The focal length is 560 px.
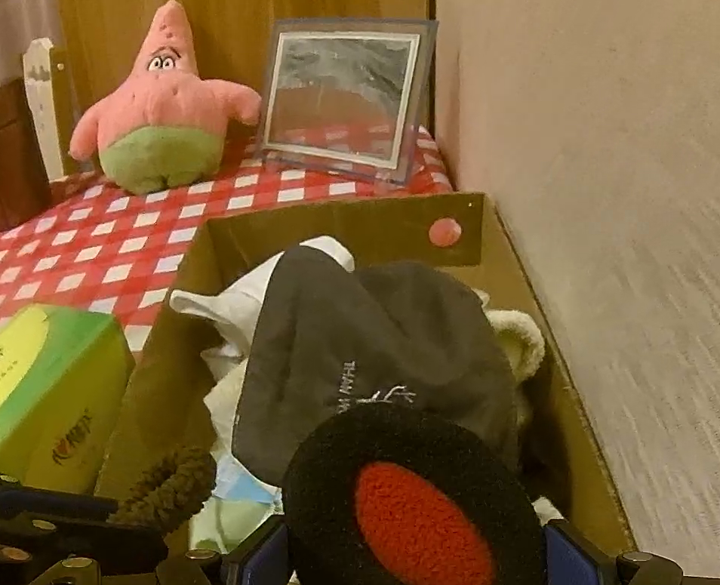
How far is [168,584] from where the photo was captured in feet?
0.25

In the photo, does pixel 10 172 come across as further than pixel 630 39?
Yes

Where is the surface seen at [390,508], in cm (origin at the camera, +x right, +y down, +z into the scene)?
(0.7, 5.3, 13.3)

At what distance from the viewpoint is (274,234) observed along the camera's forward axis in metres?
0.42

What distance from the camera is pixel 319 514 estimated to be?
132 mm

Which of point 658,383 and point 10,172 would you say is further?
point 10,172

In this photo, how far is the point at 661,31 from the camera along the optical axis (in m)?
0.14

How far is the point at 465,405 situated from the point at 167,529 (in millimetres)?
116

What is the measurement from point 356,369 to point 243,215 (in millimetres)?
226

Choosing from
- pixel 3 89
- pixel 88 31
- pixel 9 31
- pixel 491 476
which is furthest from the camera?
pixel 9 31

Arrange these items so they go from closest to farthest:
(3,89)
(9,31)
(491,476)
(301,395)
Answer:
(491,476), (301,395), (3,89), (9,31)

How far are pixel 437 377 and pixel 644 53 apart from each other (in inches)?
5.48

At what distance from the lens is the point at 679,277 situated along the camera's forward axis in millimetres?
146

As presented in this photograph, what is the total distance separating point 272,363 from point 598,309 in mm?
135

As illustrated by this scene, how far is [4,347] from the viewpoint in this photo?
0.914 feet

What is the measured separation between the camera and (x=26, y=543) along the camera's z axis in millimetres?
106

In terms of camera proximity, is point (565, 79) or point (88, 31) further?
point (88, 31)

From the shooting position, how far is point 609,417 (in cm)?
20.1

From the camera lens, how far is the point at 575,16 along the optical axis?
209 millimetres

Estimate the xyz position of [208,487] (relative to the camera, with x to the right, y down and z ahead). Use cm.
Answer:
(-5.3, 6.4, 18.0)

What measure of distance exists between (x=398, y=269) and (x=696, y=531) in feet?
0.56

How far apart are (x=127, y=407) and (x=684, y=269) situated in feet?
0.78

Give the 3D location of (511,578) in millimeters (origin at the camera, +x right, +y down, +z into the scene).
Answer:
(36, 68, 119)
